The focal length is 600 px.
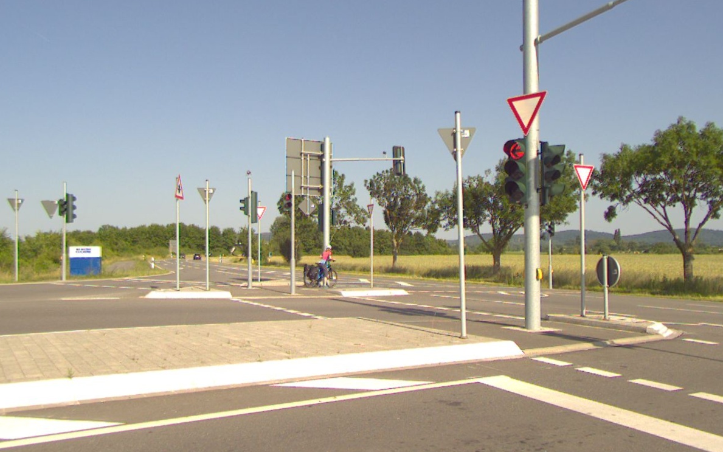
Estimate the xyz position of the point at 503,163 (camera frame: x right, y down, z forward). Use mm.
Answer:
(2580, -1097, 11334)

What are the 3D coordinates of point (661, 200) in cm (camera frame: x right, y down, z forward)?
(1863, -151, 3913)

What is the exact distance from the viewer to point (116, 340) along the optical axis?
7241mm

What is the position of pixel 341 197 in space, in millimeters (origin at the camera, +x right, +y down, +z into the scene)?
(-2485, -3221, 70160)

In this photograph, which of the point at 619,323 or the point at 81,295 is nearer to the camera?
the point at 619,323

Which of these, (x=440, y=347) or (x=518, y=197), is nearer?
(x=440, y=347)

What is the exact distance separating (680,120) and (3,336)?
114 ft

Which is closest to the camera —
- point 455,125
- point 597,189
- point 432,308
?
point 455,125

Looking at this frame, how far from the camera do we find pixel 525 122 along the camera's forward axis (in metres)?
11.4

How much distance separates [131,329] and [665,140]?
105ft

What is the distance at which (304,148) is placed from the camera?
25238mm

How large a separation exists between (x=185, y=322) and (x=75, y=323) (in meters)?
2.05

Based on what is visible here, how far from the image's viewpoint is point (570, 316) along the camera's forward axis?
12511 mm

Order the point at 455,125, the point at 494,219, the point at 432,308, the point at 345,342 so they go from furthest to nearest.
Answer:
the point at 494,219, the point at 432,308, the point at 455,125, the point at 345,342

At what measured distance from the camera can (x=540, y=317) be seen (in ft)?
41.0

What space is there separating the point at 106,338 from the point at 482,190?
43359 millimetres

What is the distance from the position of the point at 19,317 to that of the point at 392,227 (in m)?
51.0

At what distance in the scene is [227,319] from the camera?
10.1m

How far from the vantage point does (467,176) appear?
49367 mm

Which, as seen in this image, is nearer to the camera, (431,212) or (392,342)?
(392,342)

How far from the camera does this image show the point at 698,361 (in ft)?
26.8

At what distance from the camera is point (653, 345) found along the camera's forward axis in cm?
920

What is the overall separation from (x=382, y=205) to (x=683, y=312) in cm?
4591
